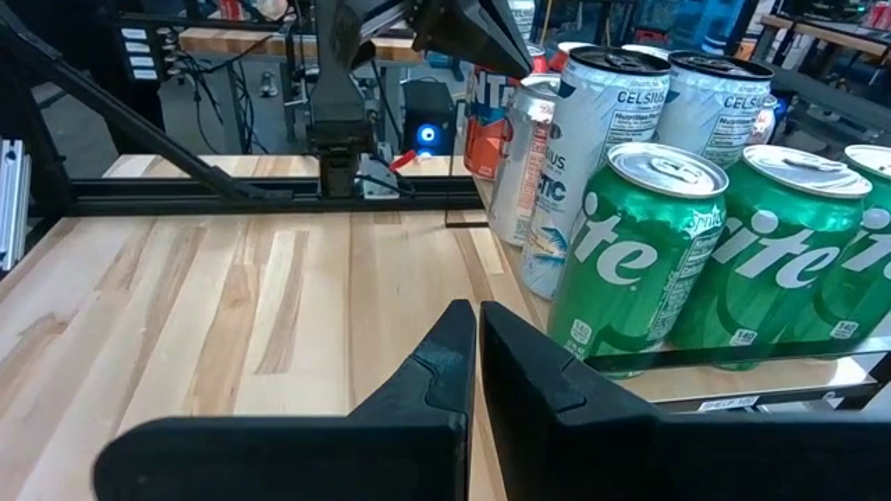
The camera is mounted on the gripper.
**What width must the gripper clear to close on the green can at <650, 216>? No need to be exact.**
6 cm.

**Longest visible extent of the green can at <650, 216>? No need to be exact.**
11 cm.

**Camera-to-green can at <650, 216> range? No need to be exact.**
19 cm.

